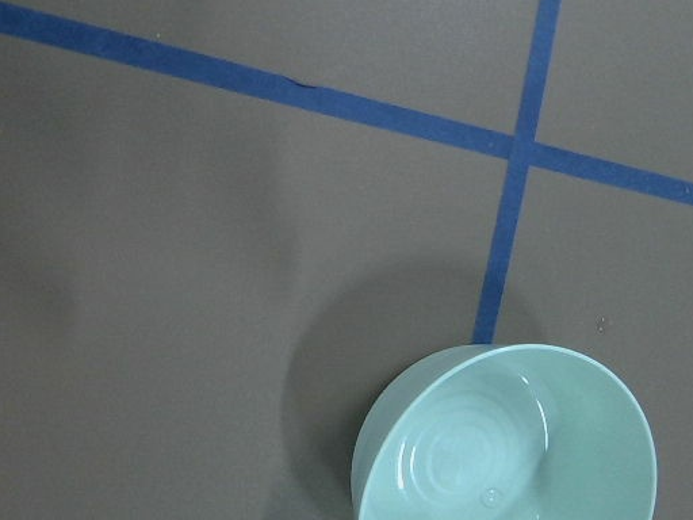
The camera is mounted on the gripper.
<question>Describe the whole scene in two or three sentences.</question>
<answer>A glossy, pale green bowl sits on a plain grey surface, partly cut off by the bottom edge of the photo. Two strips of blue tape cross on the surface toward the upper right, and one of them runs down behind the bowl. The bowl casts a soft shadow around its upper and left sides.</answer>
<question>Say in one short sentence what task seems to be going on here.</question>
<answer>No action is clearly under way, though the camera may be approaching a bowl to pick it up or put something in it.</answer>
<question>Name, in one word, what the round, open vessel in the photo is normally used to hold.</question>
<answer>Food</answer>
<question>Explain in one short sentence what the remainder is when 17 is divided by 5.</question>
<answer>The remainder is 2, because 5 goes into 17 three times to make 15.</answer>
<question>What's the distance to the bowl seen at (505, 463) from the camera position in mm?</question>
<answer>The depth is 268 millimetres.</answer>
